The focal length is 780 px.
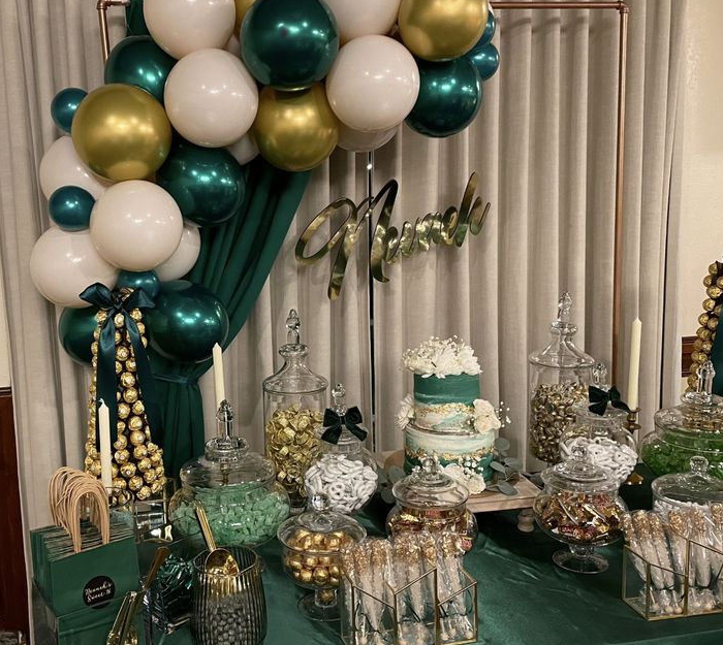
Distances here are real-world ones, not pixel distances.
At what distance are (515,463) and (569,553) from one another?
24cm

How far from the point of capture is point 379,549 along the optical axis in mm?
1326

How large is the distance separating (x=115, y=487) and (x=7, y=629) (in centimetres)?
95

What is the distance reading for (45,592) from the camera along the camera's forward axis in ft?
3.83

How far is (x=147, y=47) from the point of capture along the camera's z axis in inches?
66.7

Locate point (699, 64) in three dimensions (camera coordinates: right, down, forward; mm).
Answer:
(1060, -809, 2454)

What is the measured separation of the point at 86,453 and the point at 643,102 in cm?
184

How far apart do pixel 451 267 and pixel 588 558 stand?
948mm

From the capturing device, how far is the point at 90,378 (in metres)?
1.96

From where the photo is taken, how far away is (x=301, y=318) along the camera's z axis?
2.17 m

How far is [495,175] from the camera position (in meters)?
2.21

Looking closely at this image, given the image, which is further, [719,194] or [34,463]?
[719,194]

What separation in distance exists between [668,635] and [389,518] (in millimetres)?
520

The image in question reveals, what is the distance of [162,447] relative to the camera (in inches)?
72.1

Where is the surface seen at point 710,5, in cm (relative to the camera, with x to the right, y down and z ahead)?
(108, -99, 243)

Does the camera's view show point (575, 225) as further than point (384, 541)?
Yes

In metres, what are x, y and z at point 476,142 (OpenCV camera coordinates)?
(0.33, -0.51, 2.23)

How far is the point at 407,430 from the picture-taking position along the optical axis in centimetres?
177

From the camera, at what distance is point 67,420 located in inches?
79.3

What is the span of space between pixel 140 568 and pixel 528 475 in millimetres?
949

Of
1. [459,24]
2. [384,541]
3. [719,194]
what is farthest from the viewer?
[719,194]

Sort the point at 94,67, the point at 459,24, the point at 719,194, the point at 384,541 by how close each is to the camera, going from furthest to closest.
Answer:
the point at 719,194, the point at 94,67, the point at 459,24, the point at 384,541
